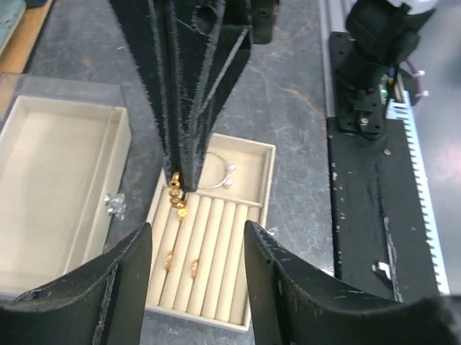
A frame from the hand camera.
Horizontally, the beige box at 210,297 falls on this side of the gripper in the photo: right
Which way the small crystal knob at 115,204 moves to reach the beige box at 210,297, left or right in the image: right.
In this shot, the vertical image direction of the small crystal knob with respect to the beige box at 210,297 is up.
